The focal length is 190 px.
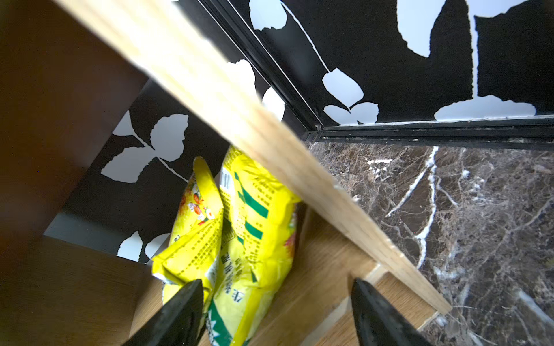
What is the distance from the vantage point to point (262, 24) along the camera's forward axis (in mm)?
376

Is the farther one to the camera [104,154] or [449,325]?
[104,154]

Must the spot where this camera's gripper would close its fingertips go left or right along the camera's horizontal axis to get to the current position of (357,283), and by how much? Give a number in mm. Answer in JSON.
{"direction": "right", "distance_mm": 36}

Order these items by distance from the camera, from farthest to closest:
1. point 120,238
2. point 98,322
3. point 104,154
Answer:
point 120,238 > point 104,154 > point 98,322

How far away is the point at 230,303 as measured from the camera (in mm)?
113

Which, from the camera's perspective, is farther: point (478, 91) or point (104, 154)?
point (104, 154)

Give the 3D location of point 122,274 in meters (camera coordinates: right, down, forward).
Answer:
(-0.241, 0.142, 0.306)

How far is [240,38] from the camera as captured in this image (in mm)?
409

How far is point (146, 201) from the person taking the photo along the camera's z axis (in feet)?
1.240

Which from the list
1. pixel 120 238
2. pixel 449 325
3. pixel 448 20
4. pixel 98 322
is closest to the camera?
pixel 449 325

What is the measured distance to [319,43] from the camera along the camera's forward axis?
0.342 metres

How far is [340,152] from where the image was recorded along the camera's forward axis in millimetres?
396

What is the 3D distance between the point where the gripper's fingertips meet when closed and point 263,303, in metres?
0.027

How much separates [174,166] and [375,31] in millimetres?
406

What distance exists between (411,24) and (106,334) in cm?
53.2

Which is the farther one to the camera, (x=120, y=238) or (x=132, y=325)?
(x=120, y=238)

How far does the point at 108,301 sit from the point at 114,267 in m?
0.050

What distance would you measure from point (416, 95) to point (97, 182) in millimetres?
559

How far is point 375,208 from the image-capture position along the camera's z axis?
293 mm

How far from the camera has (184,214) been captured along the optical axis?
0.155m

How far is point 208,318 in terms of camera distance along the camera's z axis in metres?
0.126

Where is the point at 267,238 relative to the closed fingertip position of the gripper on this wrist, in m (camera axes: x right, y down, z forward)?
(-0.005, -0.020, 0.008)

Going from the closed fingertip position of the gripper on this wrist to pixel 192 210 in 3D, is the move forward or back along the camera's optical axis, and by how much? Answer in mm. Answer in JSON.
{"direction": "forward", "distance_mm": 51}

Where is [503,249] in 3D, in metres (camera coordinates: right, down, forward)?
(0.222, 0.065, 0.187)

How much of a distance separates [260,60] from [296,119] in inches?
6.41

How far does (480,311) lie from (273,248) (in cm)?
22.0

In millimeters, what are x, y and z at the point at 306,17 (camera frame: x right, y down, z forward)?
(53, -244, 315)
